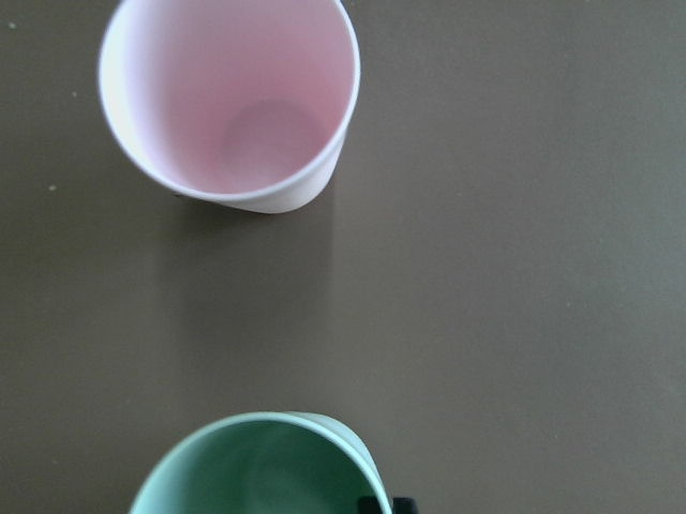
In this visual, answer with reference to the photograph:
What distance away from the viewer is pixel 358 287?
221 millimetres

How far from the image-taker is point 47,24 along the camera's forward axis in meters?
0.24

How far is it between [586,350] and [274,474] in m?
0.15

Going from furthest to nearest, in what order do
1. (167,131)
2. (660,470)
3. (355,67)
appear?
1. (660,470)
2. (167,131)
3. (355,67)

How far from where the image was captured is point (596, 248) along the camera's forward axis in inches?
8.71

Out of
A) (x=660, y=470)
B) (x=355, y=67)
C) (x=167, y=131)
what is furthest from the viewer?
(x=660, y=470)

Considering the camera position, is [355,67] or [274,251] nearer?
[355,67]

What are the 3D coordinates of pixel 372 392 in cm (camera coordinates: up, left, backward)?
(-6.0, -1.2, -21.7)

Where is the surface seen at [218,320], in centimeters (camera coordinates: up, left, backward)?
(-2.9, 5.6, -22.1)

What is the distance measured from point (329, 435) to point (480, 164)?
134 mm

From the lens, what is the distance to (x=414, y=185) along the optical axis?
0.23 m

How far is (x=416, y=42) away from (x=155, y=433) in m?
0.21

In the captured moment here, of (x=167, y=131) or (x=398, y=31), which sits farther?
(x=398, y=31)

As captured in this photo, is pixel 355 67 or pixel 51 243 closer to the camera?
pixel 355 67

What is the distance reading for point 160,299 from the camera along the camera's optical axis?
0.22 metres

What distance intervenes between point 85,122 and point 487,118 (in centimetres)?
18.6

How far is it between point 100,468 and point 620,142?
10.77 inches

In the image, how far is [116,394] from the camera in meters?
0.22

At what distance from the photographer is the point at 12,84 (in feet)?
0.77

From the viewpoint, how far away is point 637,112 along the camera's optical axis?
8.92 inches

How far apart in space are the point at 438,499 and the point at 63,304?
18.6cm

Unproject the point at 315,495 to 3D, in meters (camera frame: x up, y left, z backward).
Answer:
(-0.105, 0.013, -0.217)

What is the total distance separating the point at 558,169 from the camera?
8.85 inches
